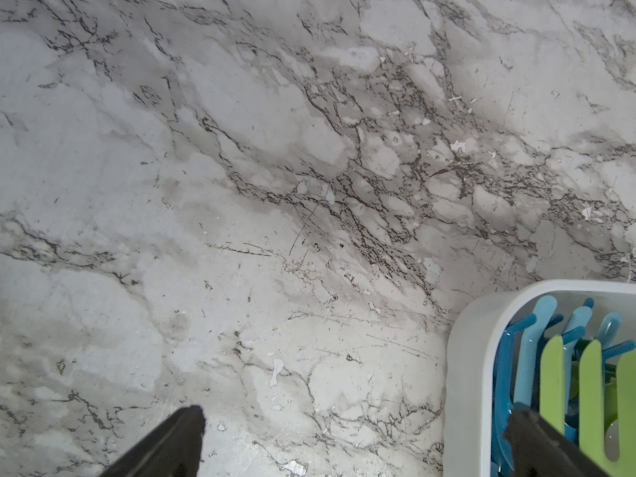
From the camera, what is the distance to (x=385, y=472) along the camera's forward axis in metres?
0.211

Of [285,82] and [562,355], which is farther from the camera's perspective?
[285,82]

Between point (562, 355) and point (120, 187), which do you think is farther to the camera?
point (120, 187)

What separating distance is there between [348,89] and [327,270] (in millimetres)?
120

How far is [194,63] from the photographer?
220 mm

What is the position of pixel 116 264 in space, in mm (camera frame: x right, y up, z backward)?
(-117, -14, -207)

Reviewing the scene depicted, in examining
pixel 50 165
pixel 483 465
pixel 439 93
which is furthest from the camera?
pixel 439 93

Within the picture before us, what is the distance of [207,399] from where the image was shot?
20.5cm

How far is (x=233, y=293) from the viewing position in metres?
0.211

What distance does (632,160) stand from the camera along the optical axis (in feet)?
0.818

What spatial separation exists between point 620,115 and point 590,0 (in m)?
0.097

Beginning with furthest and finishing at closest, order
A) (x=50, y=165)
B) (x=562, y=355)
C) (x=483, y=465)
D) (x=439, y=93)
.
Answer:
(x=439, y=93) → (x=50, y=165) → (x=562, y=355) → (x=483, y=465)

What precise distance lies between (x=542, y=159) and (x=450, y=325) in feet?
0.477

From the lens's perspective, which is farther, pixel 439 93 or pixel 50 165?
pixel 439 93

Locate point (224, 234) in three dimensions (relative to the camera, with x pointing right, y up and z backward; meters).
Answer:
(-0.058, 0.002, -0.214)

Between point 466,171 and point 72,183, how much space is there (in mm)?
257

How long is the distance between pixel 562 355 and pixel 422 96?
7.34 inches

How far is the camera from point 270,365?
8.26 inches

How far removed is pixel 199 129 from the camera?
217 millimetres

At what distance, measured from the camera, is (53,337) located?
20.1cm

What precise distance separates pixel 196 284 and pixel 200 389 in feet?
0.194

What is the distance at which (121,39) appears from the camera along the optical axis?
21.7 centimetres

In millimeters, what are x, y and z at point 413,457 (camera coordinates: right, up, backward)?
(66, -140, -214)
